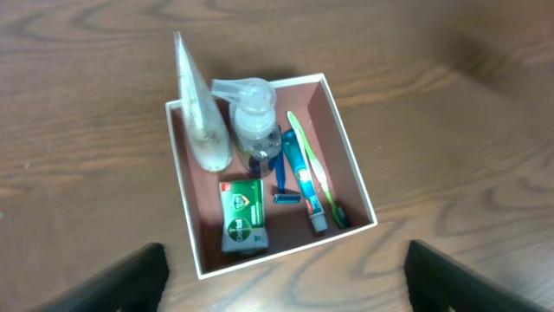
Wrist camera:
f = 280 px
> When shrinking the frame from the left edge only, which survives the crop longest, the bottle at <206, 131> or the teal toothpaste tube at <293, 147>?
the teal toothpaste tube
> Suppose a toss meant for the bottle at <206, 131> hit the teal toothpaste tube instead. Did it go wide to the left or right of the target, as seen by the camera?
right
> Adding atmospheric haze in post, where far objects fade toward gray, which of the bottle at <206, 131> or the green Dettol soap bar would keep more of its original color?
the bottle
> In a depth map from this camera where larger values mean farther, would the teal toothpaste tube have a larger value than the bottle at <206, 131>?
yes
